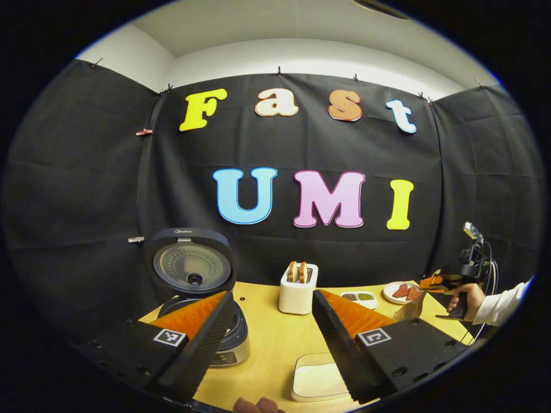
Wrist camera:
Input: Are the camera and the white box at (298, 292) less than 100 centimetres apart? Answer yes or no.
Output: yes
Input: what depth is pixel (363, 234) at
Output: approximately 87.3 centimetres
Input: Looking at this photo, what's the depth of pixel (245, 258)?
Output: approximately 94.8 centimetres
Input: distance camera the dark rice cooker at (227, 343)
Output: approximately 26.8 centimetres
Input: Tell me the distance from the camera to pixel (363, 277).
Output: approximately 89.0 centimetres
Input: how far away is pixel (137, 125) from the camera in this shot
Output: approximately 82.9 centimetres
